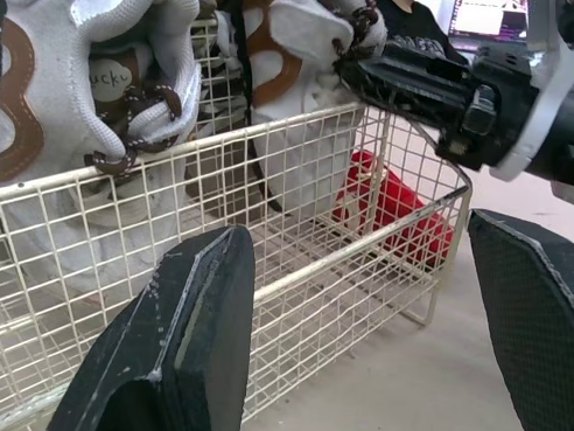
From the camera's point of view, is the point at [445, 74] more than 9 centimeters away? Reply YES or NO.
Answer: YES
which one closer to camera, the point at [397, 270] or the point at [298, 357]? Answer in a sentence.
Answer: The point at [298, 357] is in front.
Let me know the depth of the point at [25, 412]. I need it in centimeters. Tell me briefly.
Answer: 16 centimeters.
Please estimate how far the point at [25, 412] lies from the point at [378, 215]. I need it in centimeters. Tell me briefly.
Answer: About 27 centimeters, straight-line.
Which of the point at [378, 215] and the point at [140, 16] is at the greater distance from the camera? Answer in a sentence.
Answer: The point at [378, 215] sits farther back.
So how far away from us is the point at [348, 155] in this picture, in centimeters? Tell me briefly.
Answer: Around 29 centimeters.
